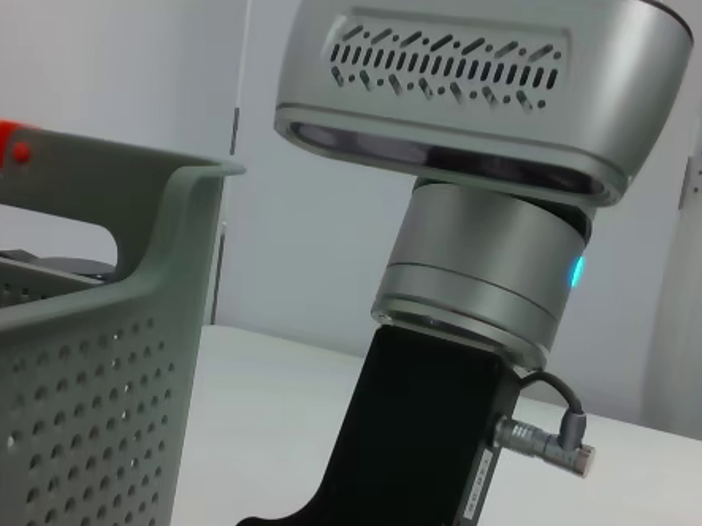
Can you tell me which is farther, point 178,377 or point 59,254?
point 59,254

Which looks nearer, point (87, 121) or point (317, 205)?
point (87, 121)

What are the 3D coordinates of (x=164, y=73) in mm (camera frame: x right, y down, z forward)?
(-152, -155, 783)

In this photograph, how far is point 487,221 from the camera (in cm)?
24.3

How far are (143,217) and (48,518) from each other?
0.498ft

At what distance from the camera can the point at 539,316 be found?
24.4cm

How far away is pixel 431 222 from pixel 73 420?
0.409 feet

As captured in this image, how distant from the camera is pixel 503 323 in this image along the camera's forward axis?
0.785ft

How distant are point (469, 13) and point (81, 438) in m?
0.171

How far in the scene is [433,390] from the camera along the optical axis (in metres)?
0.245

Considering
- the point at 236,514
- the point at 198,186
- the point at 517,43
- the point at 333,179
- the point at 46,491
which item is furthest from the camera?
the point at 333,179

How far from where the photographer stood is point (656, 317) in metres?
0.811

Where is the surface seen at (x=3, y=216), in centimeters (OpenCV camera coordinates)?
(-23.5, -3.2, 64.6)

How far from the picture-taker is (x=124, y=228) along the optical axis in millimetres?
408

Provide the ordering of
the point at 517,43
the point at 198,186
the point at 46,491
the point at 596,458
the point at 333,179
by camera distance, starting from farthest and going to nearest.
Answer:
1. the point at 333,179
2. the point at 596,458
3. the point at 198,186
4. the point at 46,491
5. the point at 517,43

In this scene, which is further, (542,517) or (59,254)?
(59,254)

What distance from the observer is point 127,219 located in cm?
40.6

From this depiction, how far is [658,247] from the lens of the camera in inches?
31.71

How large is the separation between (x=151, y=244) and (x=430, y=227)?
0.106 m

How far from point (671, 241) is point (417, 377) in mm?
607

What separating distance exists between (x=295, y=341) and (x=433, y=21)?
26.60 inches

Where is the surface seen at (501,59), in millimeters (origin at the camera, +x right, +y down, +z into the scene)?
(33, -45, 216)

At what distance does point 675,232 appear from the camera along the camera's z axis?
802 mm
